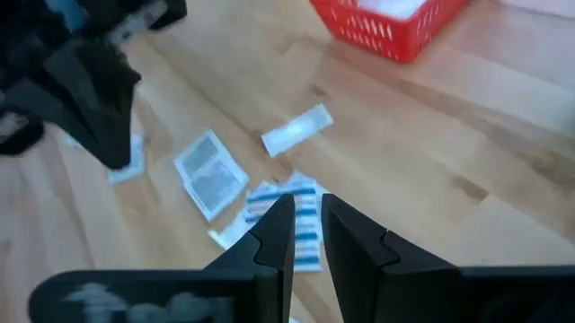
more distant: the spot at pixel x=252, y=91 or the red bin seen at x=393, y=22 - The spot at pixel x=252, y=91
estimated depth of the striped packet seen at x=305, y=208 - 21.5 cm
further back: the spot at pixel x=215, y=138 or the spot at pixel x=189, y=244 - The spot at pixel x=215, y=138
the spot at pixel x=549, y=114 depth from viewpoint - 18.2 cm
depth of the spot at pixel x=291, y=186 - 22.9 cm
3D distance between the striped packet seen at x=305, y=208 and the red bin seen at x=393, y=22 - 14.2 cm
